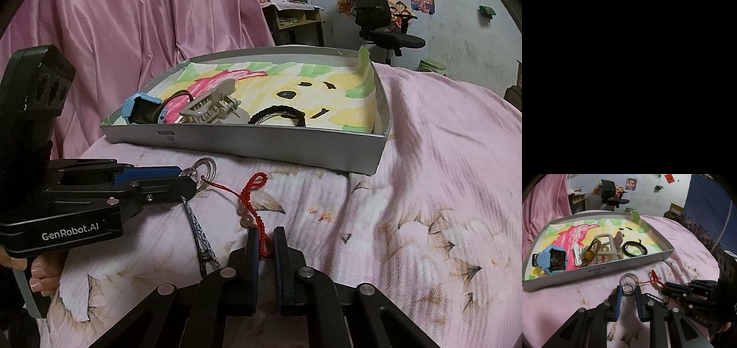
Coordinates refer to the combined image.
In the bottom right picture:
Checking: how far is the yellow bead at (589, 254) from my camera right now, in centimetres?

Around 12.9 centimetres.

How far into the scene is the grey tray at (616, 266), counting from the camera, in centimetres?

Around 12.3 centimetres.

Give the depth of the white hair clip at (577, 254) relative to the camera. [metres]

Around 0.134 metres.

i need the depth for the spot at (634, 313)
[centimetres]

Around 9.4 centimetres.

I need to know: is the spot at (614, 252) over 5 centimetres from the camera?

Yep.

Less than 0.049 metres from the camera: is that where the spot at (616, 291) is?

Nope.

